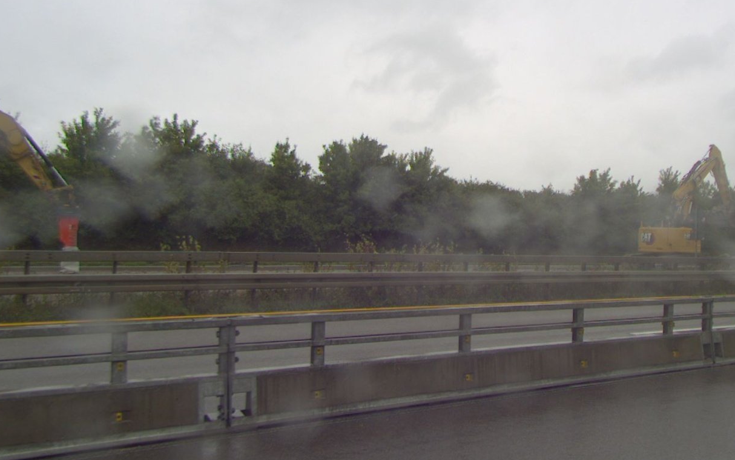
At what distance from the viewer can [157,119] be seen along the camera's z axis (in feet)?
119

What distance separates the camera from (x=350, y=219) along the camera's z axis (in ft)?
130

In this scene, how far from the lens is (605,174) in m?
52.9

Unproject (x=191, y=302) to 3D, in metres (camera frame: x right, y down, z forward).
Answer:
(-3.44, 1.37, 12.02)

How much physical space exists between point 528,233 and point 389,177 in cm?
1298

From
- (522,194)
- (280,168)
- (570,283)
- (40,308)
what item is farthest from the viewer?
(522,194)

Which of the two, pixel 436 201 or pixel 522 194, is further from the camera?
pixel 522 194

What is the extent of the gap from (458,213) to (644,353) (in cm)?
3639

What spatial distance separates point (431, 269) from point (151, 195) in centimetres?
2453

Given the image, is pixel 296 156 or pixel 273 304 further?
pixel 296 156

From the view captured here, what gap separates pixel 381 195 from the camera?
4164 cm

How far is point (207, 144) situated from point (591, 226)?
31944mm

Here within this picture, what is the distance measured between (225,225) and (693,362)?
31.7m

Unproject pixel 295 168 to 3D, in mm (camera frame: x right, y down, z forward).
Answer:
(-4581, -3811, 38728)

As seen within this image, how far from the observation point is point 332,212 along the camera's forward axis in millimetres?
40008

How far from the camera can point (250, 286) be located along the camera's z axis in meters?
12.6

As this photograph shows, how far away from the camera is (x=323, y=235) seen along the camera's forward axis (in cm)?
3867

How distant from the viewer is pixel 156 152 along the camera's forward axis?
35469 mm

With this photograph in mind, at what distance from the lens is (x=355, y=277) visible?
13.3 m

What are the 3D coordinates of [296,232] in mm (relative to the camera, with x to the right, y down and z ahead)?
(-4349, 139, 37756)

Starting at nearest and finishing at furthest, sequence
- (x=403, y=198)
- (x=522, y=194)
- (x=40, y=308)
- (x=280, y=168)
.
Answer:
(x=40, y=308) < (x=280, y=168) < (x=403, y=198) < (x=522, y=194)

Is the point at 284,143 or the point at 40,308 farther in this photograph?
the point at 284,143

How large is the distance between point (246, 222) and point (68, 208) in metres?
13.3
